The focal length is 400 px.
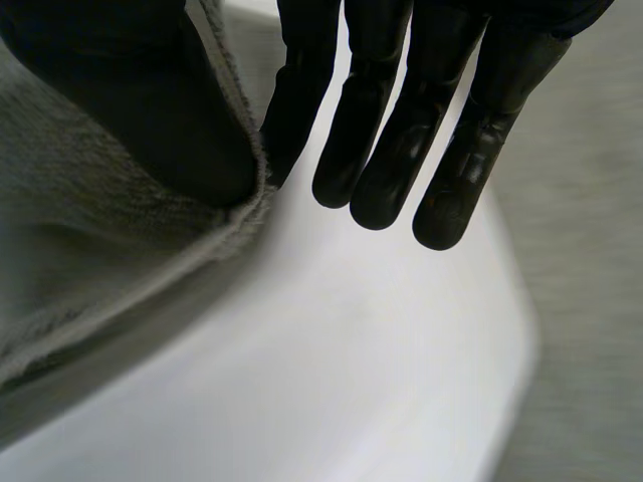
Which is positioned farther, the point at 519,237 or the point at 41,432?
the point at 519,237

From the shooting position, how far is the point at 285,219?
0.288m

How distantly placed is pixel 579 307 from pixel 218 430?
1.865 ft

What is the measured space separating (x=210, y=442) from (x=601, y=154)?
56.3cm

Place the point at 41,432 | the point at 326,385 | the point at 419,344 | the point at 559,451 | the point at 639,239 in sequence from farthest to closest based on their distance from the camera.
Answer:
the point at 559,451 > the point at 639,239 > the point at 419,344 > the point at 326,385 > the point at 41,432

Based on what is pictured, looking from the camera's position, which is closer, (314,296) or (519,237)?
(314,296)

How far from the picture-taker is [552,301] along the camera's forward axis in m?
0.601

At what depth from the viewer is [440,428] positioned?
0.371 m

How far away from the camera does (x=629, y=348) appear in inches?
21.80

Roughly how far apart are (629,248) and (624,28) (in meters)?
0.272

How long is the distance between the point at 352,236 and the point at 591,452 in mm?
611

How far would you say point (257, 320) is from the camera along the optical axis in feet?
0.830

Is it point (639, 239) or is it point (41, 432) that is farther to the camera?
point (639, 239)

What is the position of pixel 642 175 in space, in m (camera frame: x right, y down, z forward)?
(0.405, -0.078, 0.489)

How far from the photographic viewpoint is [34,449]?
162 millimetres

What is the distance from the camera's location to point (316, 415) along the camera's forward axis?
269 mm

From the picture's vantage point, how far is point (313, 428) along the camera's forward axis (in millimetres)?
265

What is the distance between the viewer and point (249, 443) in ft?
0.757

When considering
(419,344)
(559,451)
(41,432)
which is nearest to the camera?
(41,432)

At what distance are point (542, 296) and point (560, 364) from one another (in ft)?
0.378

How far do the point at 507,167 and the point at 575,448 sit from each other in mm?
477

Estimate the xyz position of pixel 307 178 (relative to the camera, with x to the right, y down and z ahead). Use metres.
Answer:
(-0.008, -0.047, 0.314)

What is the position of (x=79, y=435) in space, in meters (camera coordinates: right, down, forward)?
(-0.106, 0.088, 0.174)
